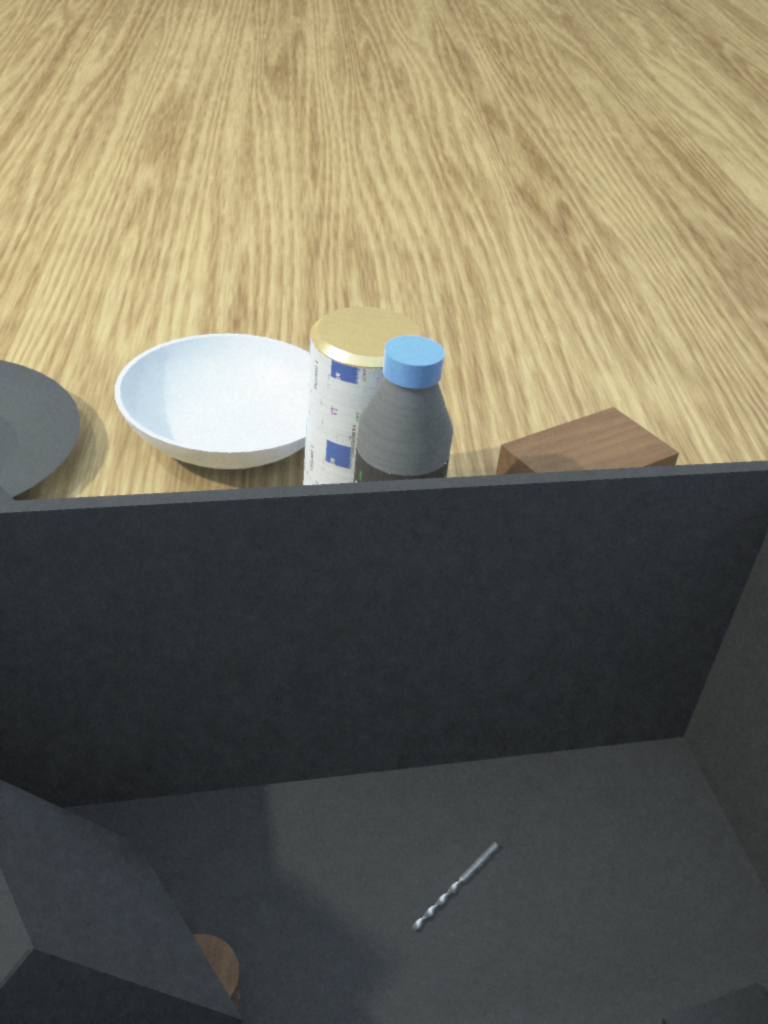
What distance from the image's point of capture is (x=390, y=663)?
17.21 inches

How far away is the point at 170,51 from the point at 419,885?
4.217ft

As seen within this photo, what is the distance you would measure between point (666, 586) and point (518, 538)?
80 mm

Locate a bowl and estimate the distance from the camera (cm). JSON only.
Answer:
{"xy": [218, 399], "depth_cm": 72.1}

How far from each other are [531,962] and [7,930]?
22.6 cm

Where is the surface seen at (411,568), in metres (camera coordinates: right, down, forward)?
(0.011, 0.022, 0.405)

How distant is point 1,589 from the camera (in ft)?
1.215

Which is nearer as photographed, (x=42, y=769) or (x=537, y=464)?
(x=42, y=769)

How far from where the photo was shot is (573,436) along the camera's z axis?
2.038ft

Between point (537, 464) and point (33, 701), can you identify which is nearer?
point (33, 701)

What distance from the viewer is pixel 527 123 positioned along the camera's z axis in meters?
1.288

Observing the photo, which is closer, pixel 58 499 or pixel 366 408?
pixel 58 499

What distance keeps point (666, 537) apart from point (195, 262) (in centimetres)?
59.8

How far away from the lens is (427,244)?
0.971m

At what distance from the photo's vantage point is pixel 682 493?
40.9 cm

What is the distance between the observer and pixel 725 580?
1.467ft

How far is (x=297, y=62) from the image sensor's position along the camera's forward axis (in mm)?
1414

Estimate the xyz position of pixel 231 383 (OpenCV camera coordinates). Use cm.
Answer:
(-10.8, -9.1, 72.7)
